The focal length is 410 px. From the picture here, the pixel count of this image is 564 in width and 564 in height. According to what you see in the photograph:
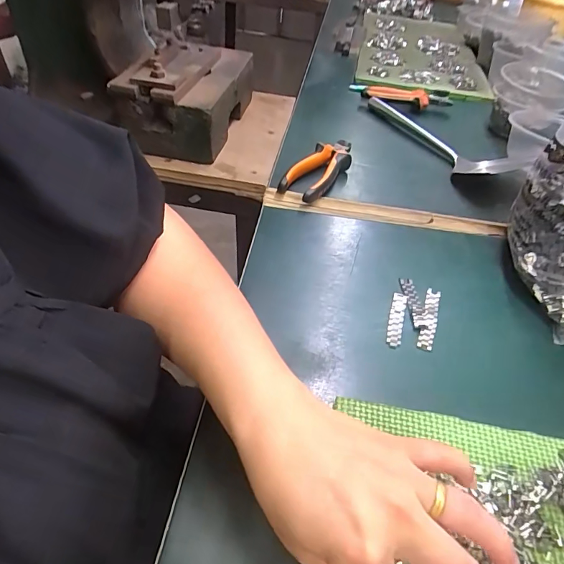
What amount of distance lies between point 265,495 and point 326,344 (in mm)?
164

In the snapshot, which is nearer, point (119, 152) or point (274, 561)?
point (274, 561)

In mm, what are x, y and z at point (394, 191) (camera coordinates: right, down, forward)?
(153, -123, 559)

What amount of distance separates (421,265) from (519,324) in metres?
0.11

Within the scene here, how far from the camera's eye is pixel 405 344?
369 mm

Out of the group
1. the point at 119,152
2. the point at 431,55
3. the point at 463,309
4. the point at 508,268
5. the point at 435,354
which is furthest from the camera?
the point at 431,55

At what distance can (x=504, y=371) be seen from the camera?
37.0 cm

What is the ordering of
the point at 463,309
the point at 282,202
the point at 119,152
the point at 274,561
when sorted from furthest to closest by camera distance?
the point at 282,202
the point at 463,309
the point at 119,152
the point at 274,561

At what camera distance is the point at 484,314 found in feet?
1.32

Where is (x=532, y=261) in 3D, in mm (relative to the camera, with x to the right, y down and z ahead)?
(247, -20, 405)

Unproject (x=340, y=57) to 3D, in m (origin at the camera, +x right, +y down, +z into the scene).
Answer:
(0.141, -0.542, 0.989)

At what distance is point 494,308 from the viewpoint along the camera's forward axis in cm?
41.1

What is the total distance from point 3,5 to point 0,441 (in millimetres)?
624

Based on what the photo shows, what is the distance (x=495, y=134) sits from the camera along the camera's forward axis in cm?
71.5

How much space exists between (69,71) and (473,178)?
0.57 metres

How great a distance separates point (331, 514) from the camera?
0.19m

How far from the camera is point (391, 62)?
92.3 centimetres

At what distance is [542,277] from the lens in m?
0.40

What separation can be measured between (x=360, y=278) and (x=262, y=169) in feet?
0.77

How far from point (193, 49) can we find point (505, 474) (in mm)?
684

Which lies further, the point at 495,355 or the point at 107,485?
the point at 495,355

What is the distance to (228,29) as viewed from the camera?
1.81m
